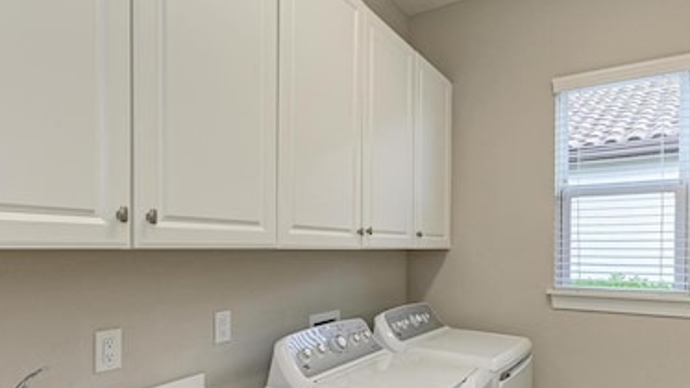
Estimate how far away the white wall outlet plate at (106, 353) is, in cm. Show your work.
Edges: (107, 329), (107, 371)
Physical size ≈ 11.8 cm
Apparent size = 371 - 329 = 42 px
Focal length ≈ 470 px
Distance from the camera = focal length · physical size / apparent size = 470 · 11.8 / 42 = 132.0 cm
